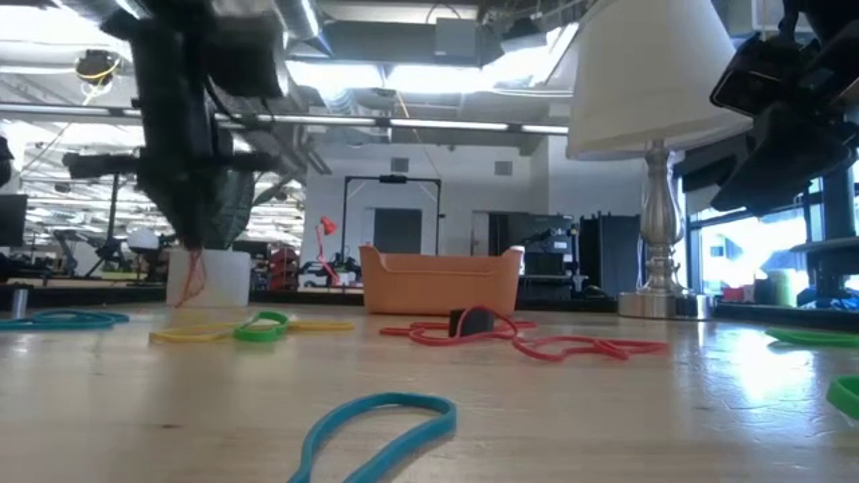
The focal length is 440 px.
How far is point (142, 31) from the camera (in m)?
0.378
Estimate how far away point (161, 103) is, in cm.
39.0
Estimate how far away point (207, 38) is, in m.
0.387
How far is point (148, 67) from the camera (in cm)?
38.4
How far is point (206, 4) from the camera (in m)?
0.382
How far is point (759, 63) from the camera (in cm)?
33.3
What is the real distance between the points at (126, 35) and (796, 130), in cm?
54.7
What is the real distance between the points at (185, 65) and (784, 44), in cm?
48.2
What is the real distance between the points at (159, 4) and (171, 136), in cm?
11.8
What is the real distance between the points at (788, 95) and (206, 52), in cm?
48.3
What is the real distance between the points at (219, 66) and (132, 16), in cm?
8.6
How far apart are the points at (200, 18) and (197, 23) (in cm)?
1.0
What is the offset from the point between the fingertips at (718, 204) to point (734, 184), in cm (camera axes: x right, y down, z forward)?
0.8, -1.4, -0.6
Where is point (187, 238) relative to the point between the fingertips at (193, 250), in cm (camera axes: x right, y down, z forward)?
0.1, -1.2, -1.4
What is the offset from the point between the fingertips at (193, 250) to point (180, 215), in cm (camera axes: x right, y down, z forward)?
-0.4, -3.5, -1.8
